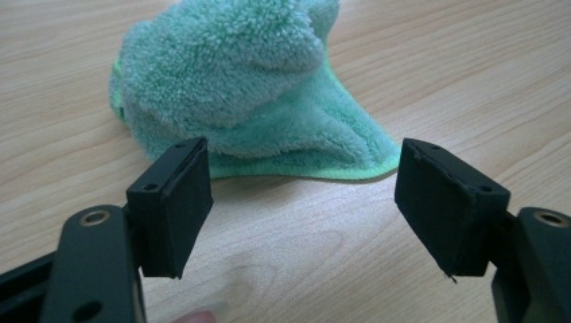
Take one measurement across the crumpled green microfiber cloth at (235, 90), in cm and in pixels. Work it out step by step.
Actual size ≈ 14.1 cm
Opposite edges: (109, 90), (345, 90)
Size in pixels = 345 − 109 = 236 px
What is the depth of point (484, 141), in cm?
17.8
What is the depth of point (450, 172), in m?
0.080
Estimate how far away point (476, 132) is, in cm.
18.2
